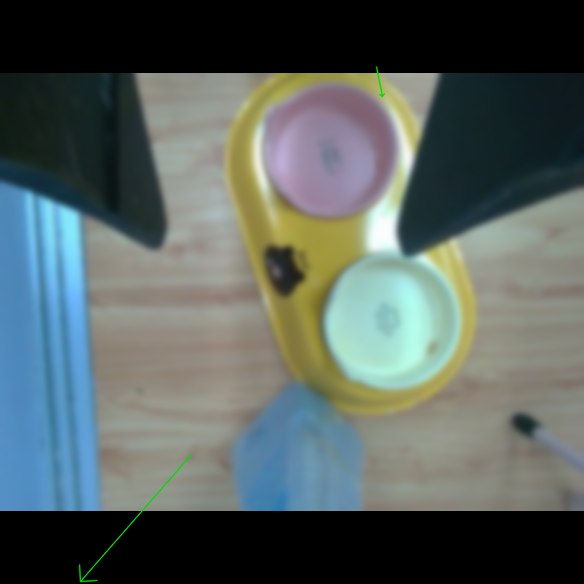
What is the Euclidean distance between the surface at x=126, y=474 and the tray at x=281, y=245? The distance is about 11.9 inches.
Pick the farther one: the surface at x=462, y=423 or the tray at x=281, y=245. The surface at x=462, y=423 is the farther one.
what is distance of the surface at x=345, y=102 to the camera The surface at x=345, y=102 sits about 15.2 inches away.
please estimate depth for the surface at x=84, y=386 Around 16.3 inches.
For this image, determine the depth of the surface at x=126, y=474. Roughly 16.4 inches.
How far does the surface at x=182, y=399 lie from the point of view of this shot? 16.4 inches.
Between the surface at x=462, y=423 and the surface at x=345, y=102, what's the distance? approx 14.1 inches
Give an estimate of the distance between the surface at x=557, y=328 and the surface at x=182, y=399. I get 16.3 inches.
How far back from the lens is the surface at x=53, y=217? 16.2 inches.
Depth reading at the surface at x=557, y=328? That's 17.2 inches.
